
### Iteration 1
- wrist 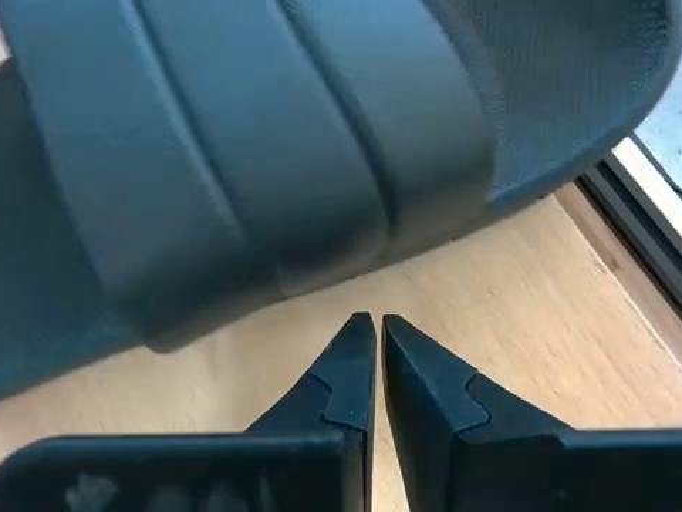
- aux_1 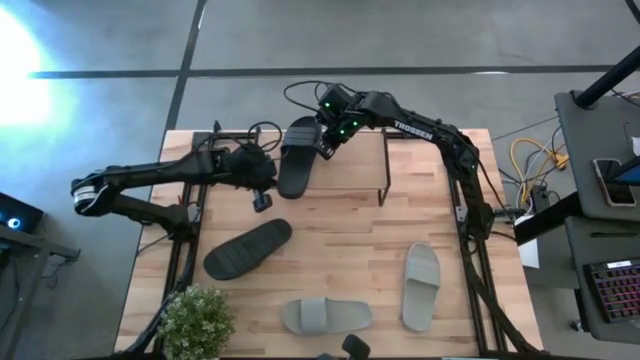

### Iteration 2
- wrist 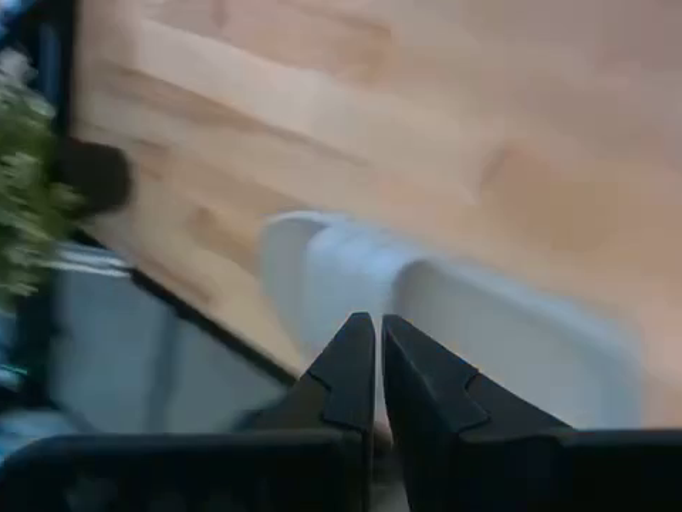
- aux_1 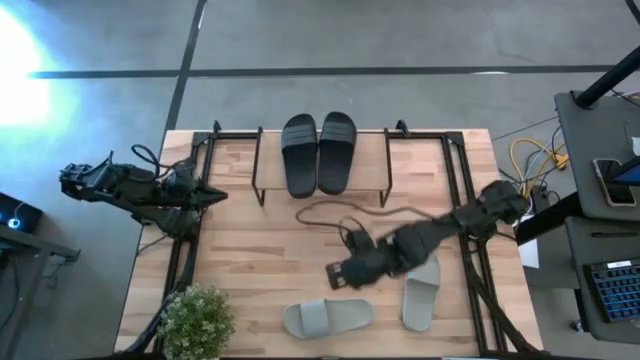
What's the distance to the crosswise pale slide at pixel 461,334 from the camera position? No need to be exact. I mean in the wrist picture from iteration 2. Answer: 28 cm
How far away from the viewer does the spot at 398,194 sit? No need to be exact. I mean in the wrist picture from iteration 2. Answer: 31 cm
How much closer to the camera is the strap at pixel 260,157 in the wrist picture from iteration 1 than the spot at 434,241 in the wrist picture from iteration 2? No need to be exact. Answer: 22 cm
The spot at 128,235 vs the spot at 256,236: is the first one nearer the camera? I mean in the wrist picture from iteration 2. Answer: No
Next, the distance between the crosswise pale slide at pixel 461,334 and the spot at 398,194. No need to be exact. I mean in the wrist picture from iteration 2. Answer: 10 cm
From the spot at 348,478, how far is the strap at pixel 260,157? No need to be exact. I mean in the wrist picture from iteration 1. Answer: 6 cm
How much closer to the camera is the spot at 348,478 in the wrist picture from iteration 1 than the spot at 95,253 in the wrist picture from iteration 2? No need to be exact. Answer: 45 cm
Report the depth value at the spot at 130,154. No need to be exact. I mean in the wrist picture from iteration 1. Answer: 8 cm
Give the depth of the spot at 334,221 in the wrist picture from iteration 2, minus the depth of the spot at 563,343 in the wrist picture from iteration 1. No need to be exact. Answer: 7 cm
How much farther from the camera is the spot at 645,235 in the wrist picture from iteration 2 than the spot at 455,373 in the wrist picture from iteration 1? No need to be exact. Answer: 17 cm
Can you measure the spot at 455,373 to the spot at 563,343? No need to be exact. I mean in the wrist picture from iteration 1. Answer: 22 cm
